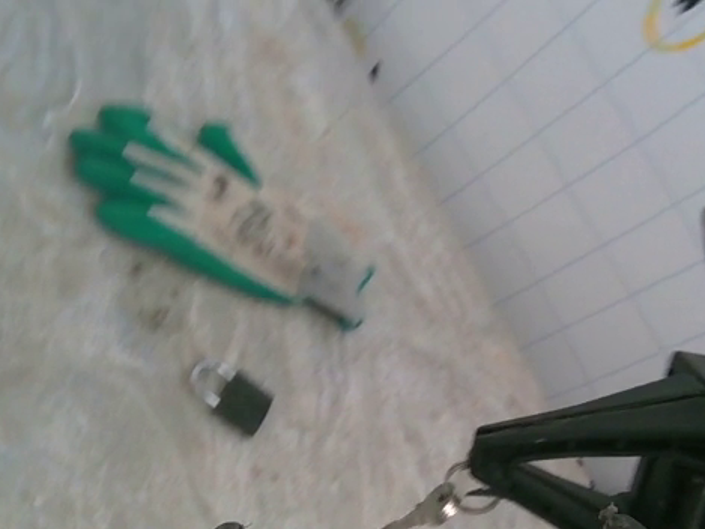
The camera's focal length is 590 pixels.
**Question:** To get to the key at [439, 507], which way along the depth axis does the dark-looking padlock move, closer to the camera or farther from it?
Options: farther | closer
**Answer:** closer

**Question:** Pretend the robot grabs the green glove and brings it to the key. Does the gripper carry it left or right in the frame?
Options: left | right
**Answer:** right

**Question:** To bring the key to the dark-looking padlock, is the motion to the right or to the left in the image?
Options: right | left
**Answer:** left

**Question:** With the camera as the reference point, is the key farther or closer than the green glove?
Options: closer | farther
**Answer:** closer

